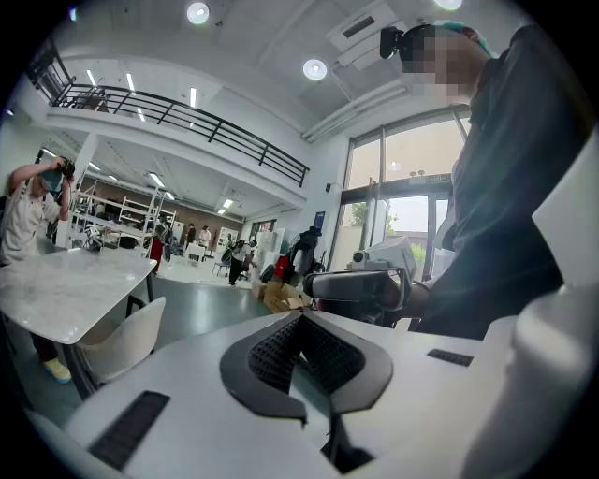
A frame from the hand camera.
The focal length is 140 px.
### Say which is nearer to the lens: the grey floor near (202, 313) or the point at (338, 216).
grey floor near (202, 313)

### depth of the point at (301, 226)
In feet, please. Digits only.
11.7

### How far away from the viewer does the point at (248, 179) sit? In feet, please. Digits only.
9.2

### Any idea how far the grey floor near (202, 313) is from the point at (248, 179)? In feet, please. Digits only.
8.7

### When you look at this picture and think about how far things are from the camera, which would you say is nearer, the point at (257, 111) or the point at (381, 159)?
point at (381, 159)

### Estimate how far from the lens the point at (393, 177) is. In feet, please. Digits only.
7.5

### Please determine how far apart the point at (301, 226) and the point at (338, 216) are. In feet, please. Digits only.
3.2

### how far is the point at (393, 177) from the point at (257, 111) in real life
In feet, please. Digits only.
12.6

